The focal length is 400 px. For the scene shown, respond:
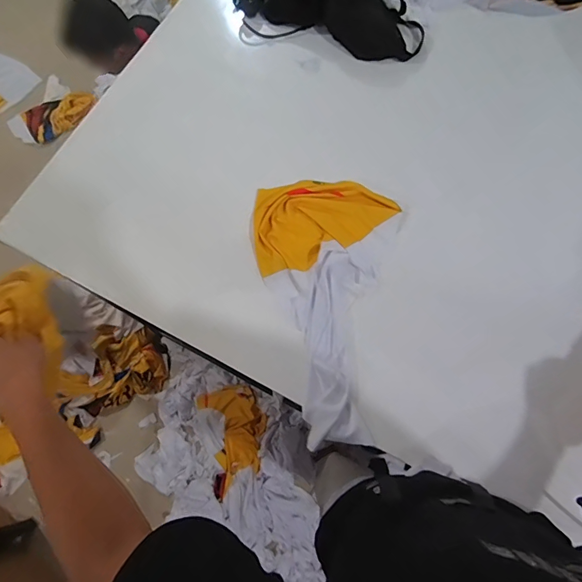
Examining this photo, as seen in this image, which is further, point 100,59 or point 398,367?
point 100,59

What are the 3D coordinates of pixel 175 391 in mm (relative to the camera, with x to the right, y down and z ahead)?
(-436, 380, 1495)

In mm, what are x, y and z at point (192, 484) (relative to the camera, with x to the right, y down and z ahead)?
(-350, 688, 1414)

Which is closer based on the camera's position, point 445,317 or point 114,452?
point 445,317

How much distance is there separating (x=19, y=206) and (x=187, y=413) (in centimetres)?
93.8

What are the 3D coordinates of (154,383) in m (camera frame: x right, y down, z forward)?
(-0.531, 0.358, 1.546)

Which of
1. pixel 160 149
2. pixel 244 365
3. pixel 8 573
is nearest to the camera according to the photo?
pixel 244 365

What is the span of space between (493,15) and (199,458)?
61.32 inches

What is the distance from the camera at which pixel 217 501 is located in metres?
1.381

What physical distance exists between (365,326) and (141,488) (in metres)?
1.214

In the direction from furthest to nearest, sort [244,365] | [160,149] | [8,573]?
[8,573], [160,149], [244,365]

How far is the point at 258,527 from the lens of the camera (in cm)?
134.3

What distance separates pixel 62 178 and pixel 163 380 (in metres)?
0.955

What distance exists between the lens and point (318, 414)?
0.655 m

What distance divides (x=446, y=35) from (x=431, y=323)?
0.659 metres

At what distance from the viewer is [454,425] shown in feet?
2.149

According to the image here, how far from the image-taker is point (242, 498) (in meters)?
1.361

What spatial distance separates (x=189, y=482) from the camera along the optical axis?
1.418m

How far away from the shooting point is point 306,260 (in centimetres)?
74.2

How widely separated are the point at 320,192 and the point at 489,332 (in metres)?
0.403

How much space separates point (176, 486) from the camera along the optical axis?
1.423 metres

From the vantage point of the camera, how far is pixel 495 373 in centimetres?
68.0

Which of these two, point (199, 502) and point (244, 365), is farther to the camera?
point (199, 502)
